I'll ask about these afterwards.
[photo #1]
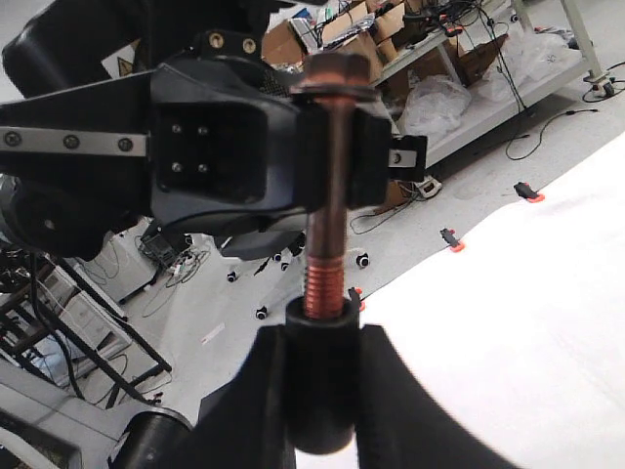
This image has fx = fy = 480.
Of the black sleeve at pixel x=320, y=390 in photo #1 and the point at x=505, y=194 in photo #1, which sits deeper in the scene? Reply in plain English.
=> Comparing the black sleeve at pixel x=320, y=390 in photo #1 with the point at x=505, y=194 in photo #1, the object at greater depth is the point at x=505, y=194 in photo #1.
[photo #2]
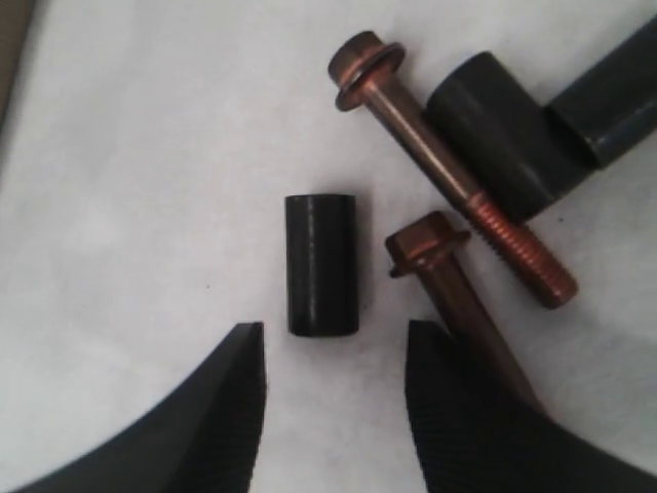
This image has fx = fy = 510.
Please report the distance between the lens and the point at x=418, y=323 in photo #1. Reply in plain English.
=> Along the camera's viewing axis, the point at x=418, y=323 in photo #1 is 60.8 centimeters out.
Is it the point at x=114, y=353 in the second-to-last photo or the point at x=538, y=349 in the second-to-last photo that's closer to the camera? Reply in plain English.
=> Of the point at x=114, y=353 in the second-to-last photo and the point at x=538, y=349 in the second-to-last photo, the lower depth value goes to the point at x=538, y=349 in the second-to-last photo.
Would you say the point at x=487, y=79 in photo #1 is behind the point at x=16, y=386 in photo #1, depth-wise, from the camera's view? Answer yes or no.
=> yes
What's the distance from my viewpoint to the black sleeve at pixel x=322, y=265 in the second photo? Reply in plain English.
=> From where the picture was taken, the black sleeve at pixel x=322, y=265 in the second photo is about 11.6 centimeters away.
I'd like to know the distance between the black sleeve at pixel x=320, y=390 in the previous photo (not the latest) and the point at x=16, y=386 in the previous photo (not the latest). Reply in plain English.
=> From the black sleeve at pixel x=320, y=390 in the previous photo (not the latest) to the point at x=16, y=386 in the previous photo (not the latest) it is 44.4 centimeters.
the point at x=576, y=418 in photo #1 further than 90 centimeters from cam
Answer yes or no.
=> no
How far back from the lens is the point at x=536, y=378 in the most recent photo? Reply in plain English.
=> The distance from the camera to the point at x=536, y=378 in the most recent photo is 11.5 centimeters.
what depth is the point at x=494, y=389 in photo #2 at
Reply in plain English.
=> Seen from the camera, the point at x=494, y=389 in photo #2 lies at a depth of 8.6 centimeters.
